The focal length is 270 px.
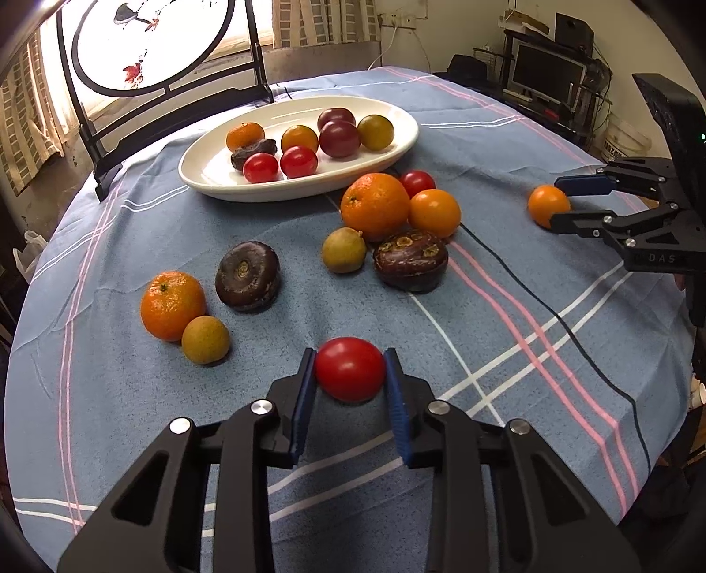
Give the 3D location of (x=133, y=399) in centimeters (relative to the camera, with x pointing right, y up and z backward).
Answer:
(-12.7, -6.4, -11.2)

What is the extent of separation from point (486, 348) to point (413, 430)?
7.5 cm

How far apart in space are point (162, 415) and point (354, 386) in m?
0.106

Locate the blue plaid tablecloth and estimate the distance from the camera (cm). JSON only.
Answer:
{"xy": [508, 335], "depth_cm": 12.8}

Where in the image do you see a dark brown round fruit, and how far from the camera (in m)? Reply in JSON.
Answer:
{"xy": [411, 260], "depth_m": 0.139}

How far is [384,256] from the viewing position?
0.481 feet

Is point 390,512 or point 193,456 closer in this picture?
point 193,456

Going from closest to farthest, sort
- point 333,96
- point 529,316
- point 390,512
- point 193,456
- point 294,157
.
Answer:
point 193,456
point 390,512
point 529,316
point 294,157
point 333,96

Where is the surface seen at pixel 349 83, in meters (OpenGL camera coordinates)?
(0.001, 0.485, -0.502)

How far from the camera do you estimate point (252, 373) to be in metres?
0.125

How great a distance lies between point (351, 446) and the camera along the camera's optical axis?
101 mm

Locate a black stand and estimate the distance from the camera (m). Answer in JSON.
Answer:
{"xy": [184, 117], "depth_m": 0.341}

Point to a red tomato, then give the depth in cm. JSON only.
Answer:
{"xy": [350, 369], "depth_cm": 10.2}

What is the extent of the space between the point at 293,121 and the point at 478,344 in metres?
0.345

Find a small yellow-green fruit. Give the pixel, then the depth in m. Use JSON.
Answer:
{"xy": [344, 250], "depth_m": 0.148}

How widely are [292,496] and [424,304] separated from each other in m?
0.116

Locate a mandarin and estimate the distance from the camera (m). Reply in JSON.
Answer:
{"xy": [173, 305], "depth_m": 0.123}

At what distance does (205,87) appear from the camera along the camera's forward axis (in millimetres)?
744

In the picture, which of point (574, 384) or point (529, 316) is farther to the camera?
point (529, 316)

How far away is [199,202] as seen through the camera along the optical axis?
0.225 meters

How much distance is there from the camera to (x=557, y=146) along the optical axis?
0.281m

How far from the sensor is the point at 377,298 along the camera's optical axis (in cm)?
14.8

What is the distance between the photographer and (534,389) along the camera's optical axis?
10.7 centimetres
